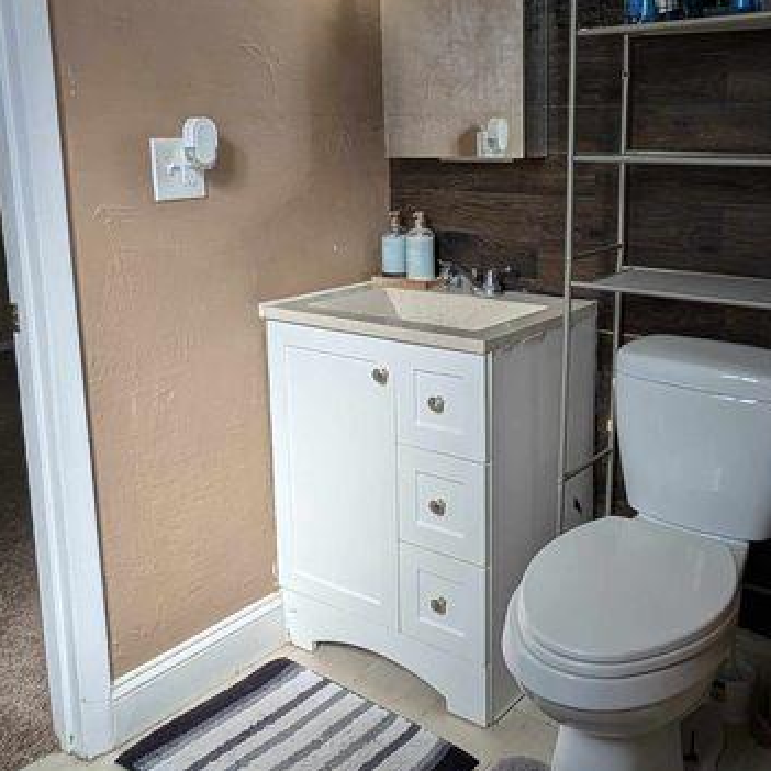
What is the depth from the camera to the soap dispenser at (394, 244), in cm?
249.0
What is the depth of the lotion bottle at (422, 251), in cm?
245.5
